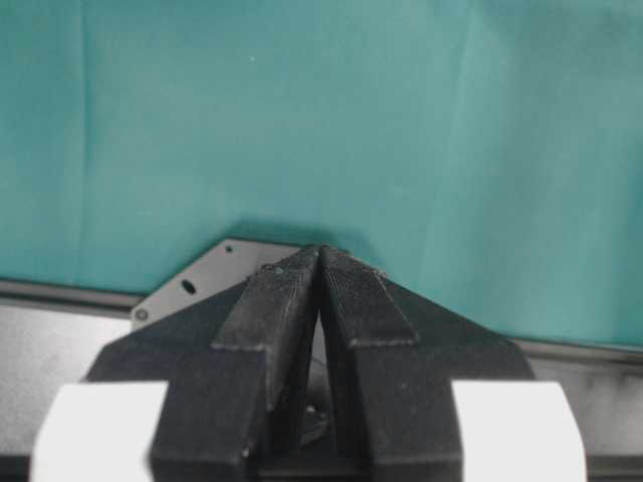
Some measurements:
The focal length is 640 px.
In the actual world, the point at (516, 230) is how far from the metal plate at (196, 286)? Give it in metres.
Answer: Best guess: 0.233 m.
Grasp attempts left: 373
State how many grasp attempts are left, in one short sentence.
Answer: There are 373 grasp attempts left.
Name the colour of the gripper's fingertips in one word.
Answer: Black
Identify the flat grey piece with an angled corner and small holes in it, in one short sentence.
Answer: It is a flat plate, probably a metal mounting bracket.
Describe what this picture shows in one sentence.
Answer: A dark two-fingered gripper with white parts is held over a plain teal surface, with a grey plate with holes and a silvery area along the lower edge.
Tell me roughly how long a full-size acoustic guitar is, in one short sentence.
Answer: A full-size acoustic guitar is roughly one metre long.
